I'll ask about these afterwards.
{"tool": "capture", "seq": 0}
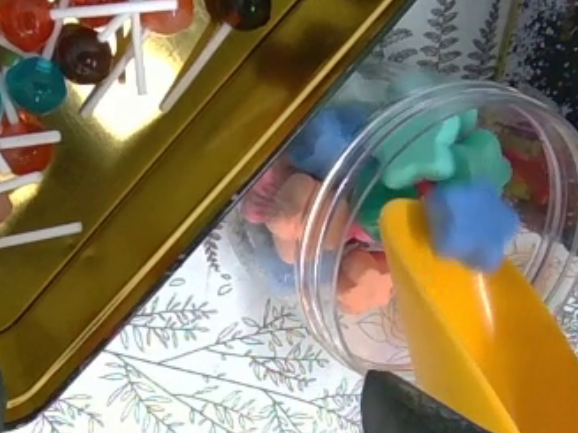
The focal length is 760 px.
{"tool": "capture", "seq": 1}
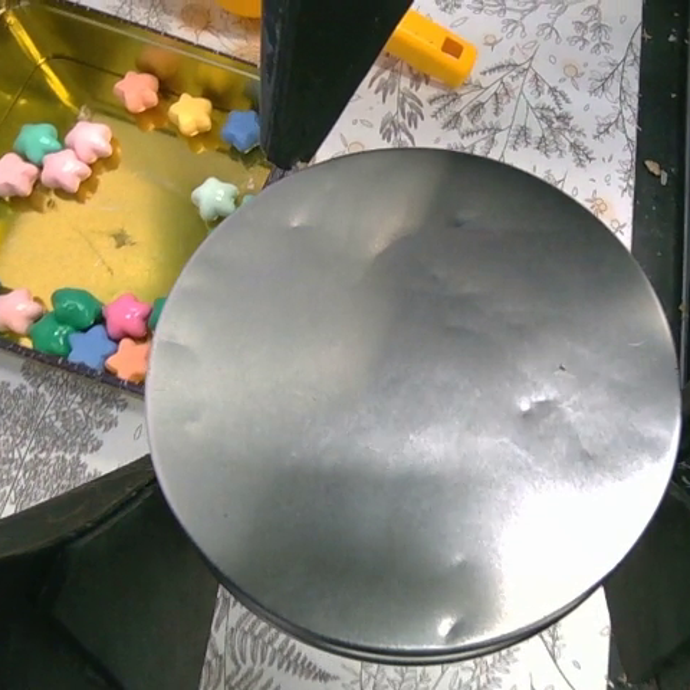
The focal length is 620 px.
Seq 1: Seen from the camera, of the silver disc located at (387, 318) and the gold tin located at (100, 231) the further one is the gold tin.
